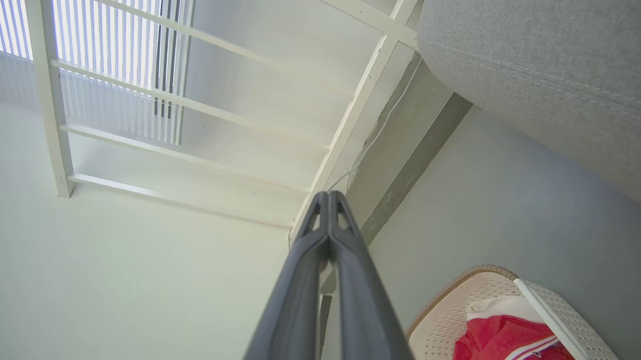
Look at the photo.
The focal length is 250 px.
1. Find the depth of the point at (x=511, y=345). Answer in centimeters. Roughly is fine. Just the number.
33
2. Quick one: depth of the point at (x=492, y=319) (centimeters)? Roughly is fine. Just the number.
38
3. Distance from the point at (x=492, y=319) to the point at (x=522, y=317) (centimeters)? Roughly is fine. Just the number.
4
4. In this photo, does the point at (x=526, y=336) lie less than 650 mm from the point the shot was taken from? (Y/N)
Y.
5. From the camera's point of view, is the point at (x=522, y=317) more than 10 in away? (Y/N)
Y.
